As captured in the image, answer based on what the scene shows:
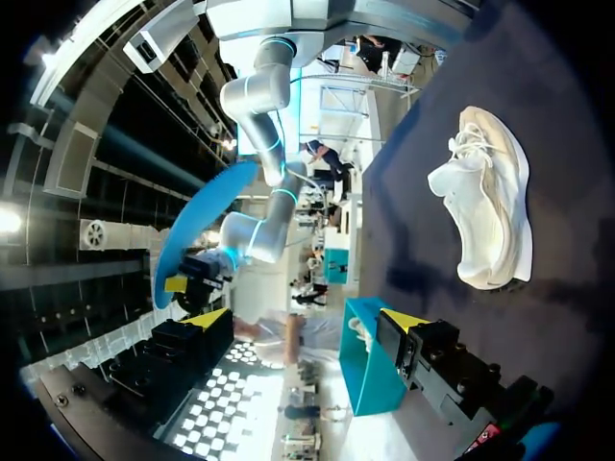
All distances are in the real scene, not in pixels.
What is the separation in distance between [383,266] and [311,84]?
324.5 centimetres

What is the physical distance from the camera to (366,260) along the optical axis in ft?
3.21

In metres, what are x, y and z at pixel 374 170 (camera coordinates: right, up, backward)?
(0.326, 0.308, -0.897)

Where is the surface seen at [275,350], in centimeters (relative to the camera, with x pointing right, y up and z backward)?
(-22.1, -83.3, -129.5)

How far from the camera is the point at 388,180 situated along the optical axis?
28.37 inches

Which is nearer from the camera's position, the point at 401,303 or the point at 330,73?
the point at 401,303

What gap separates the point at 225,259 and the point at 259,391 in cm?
740.9

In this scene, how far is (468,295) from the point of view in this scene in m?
0.28

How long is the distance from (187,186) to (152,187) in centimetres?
136.8

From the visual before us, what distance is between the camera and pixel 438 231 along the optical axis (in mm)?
399

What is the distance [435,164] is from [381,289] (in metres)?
0.51

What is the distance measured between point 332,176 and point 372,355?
378.7 centimetres

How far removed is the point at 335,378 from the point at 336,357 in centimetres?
410.7

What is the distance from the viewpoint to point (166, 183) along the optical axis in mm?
4524

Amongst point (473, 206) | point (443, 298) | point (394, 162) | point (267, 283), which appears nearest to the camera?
point (473, 206)

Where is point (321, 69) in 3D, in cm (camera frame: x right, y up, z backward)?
(24.2, 256.3, -237.0)

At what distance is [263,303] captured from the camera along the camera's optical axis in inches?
276.86

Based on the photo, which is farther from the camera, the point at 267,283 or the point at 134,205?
the point at 267,283

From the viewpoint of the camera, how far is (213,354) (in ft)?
0.27

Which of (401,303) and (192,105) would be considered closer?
(401,303)

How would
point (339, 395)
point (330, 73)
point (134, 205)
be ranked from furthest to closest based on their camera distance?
point (339, 395) → point (134, 205) → point (330, 73)

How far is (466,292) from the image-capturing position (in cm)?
28.3

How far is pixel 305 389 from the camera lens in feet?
18.44
